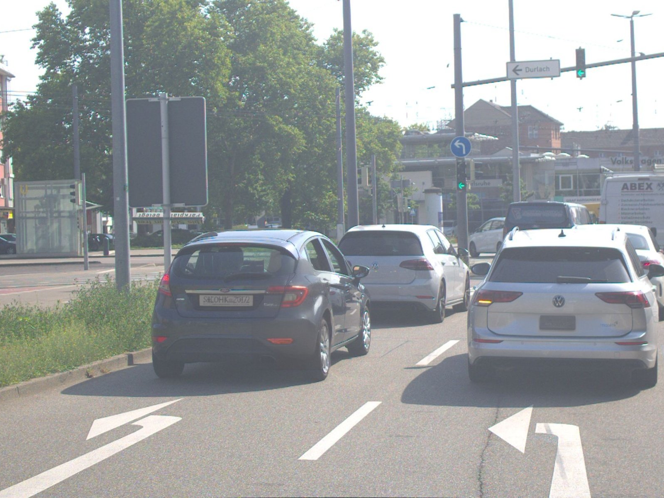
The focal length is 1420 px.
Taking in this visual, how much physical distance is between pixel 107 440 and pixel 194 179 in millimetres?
11296

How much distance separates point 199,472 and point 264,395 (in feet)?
12.8

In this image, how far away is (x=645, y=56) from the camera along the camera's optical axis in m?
39.8

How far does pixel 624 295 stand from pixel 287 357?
306 cm

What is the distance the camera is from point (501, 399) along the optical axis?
12197 millimetres

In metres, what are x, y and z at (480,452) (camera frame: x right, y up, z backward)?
(1.00, -1.35, -9.51)

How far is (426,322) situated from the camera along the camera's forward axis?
20.9 metres

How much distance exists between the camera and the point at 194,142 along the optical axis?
21.1m

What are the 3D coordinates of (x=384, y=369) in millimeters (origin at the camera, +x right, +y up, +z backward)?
(543, -1240, -14731)

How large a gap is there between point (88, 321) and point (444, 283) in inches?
247

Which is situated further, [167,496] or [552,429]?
[552,429]

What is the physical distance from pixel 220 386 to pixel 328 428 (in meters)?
2.91

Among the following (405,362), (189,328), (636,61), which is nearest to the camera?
(189,328)

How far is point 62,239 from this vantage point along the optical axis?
259 feet

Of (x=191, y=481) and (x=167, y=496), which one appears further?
(x=191, y=481)

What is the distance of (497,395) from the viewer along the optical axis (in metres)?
12.6

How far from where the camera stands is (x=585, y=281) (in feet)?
40.0

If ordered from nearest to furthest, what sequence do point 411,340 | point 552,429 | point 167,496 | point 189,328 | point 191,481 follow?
point 167,496, point 191,481, point 552,429, point 189,328, point 411,340

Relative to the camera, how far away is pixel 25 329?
14.8m

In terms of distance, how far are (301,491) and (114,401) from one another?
4.38 meters

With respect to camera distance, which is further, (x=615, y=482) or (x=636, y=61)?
(x=636, y=61)

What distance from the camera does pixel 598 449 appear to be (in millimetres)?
9595

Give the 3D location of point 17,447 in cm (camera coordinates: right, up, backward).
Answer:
(-214, -135, -968)
